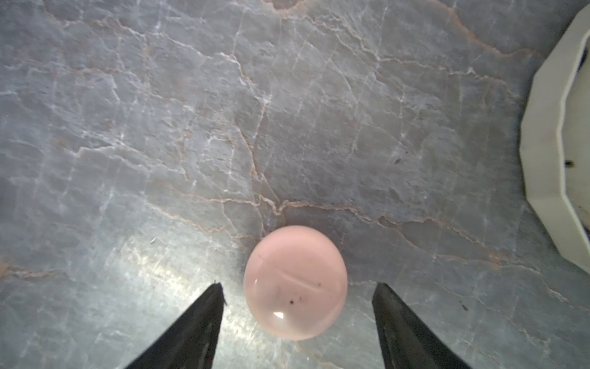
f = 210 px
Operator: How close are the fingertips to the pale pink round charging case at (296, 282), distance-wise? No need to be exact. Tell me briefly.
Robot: Around 6 millimetres, I'd say.
